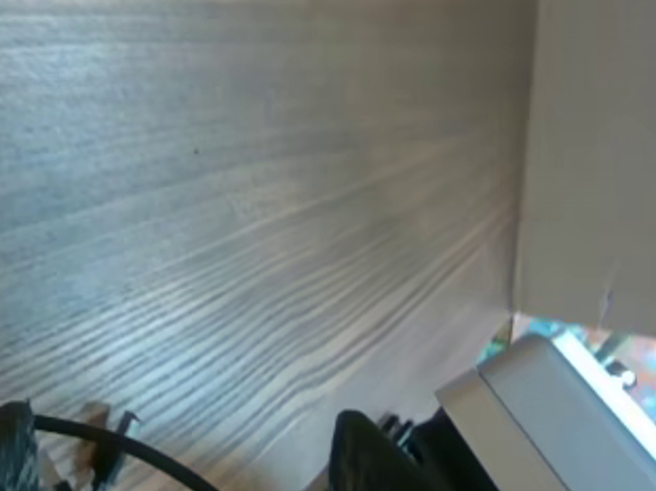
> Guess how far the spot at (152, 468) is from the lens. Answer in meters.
Maybe 0.329 meters.
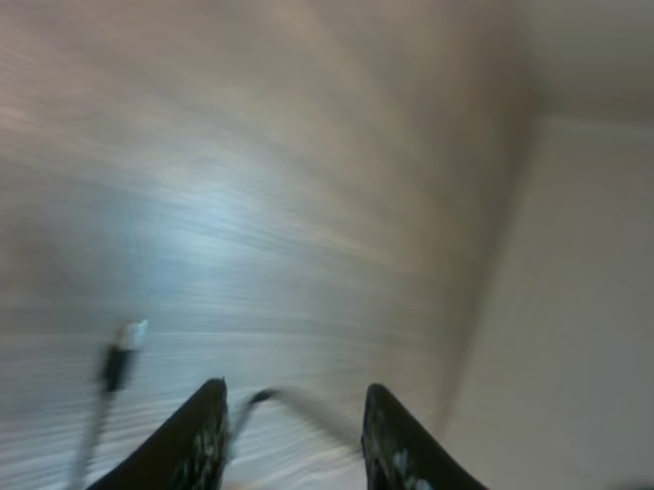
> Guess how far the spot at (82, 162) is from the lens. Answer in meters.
Maybe 0.200 meters.
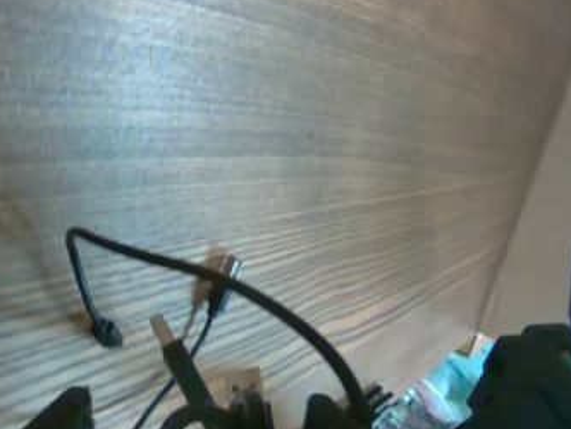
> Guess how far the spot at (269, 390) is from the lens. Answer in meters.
Maybe 0.404 meters.
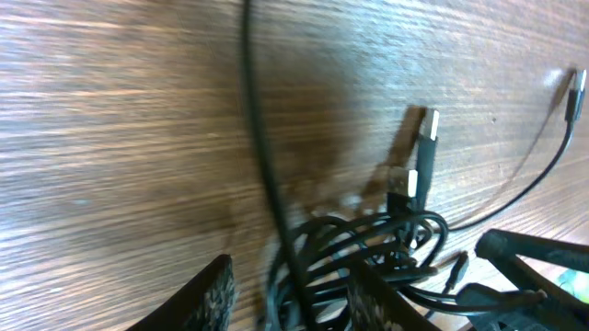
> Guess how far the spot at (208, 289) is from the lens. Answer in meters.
Maybe 0.070 meters.
